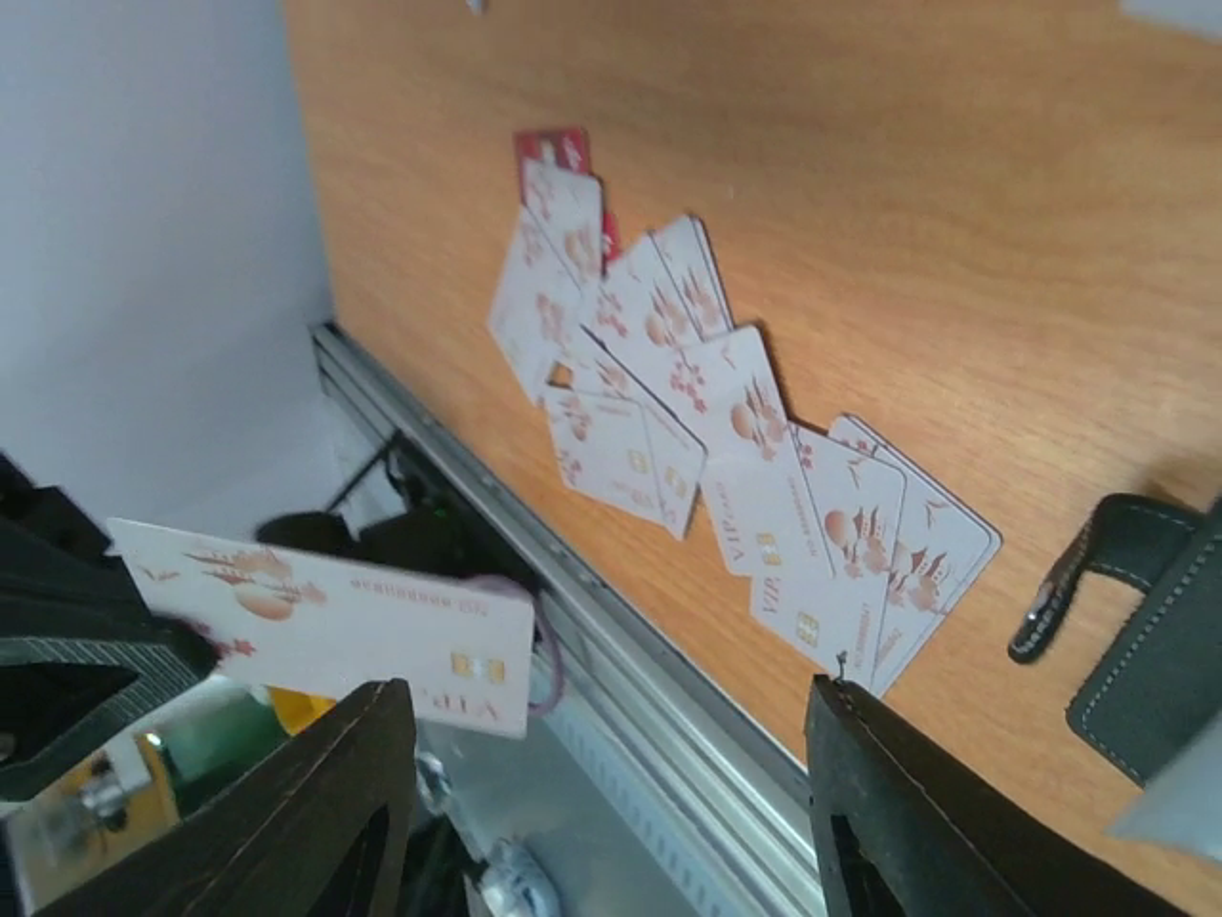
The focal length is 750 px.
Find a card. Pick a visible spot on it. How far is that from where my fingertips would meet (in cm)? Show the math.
Where the fingertips would meet: pixel (610, 719), depth ≈ 9.5 cm
Card: pixel (319, 625), depth ≈ 15.7 cm
Forward = object depth - fingertip depth = 15.7 - 9.5 = 6.2 cm
Right of the fingertips ≈ -6.0 cm
Down from the fingertips ≈ 0.2 cm
Straight-line distance = sqrt(forward^2 + right^2 + down^2) = sqrt(6.2^2 + (-6.0)^2 + 0.2^2) = 8.6 cm
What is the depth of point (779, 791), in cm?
31.0
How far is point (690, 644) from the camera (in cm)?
32.9
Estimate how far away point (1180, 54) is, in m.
0.130
